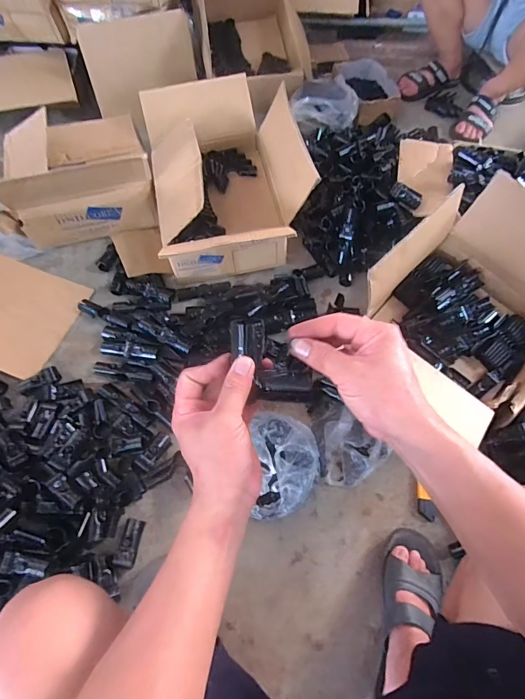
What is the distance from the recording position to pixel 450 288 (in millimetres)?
908

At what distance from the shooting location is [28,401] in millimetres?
857

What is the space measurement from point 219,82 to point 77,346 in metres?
0.727

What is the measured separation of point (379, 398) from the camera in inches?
13.59

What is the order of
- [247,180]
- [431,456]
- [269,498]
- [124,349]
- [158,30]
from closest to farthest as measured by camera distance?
[431,456] → [269,498] → [124,349] → [247,180] → [158,30]

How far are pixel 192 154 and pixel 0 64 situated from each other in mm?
866

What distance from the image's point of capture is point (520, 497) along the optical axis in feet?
1.074

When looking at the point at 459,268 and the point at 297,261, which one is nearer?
the point at 459,268

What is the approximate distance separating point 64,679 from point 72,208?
3.144ft

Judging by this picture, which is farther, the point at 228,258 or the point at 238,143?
the point at 238,143

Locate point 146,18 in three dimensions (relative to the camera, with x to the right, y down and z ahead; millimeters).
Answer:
(-326, -930, 1172)

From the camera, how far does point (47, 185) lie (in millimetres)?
932

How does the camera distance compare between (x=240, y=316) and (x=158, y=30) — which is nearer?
(x=240, y=316)

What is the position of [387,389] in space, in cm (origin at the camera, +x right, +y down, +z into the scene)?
(10.4, 3.3, 34.7)

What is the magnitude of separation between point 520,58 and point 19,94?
1451mm

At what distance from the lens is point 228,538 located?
0.350m

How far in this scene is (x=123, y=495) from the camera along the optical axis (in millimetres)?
773

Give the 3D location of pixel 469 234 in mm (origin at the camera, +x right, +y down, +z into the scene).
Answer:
(454, -252, 917)

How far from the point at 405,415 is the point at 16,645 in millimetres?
356

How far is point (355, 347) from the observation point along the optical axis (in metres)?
0.382

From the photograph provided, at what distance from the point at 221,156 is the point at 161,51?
0.446 metres

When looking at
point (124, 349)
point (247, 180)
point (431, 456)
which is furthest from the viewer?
point (247, 180)

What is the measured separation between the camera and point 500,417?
774mm
